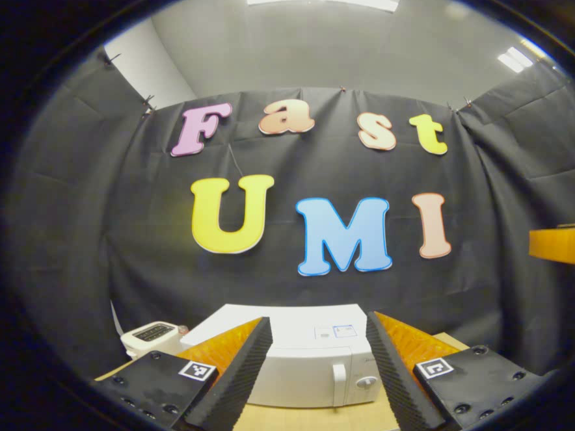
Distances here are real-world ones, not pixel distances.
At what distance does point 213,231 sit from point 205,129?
0.58 m

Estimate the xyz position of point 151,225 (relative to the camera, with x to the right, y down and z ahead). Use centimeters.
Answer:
(-59.9, 4.3, 77.0)

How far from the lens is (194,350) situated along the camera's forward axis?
8.7cm

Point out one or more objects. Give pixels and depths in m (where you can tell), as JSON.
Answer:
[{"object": "white toaster", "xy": [151, 337]}, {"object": "white microwave oven", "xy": [304, 369], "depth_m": 0.311}]

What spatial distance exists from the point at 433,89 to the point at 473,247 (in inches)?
86.03

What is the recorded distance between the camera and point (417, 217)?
743mm

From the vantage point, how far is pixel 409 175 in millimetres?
791

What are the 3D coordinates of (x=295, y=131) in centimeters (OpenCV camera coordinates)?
(2.6, -42.9, 86.9)

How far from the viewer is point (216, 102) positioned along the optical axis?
0.96m

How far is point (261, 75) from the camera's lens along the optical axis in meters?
1.91

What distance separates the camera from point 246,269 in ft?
2.42

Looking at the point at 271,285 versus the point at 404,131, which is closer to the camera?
the point at 271,285

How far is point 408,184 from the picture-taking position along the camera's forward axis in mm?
781

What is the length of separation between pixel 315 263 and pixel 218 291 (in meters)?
0.39

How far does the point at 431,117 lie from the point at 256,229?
1197 millimetres

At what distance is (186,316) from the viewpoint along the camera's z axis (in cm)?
68.4

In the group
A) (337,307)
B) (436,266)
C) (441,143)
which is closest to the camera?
(337,307)
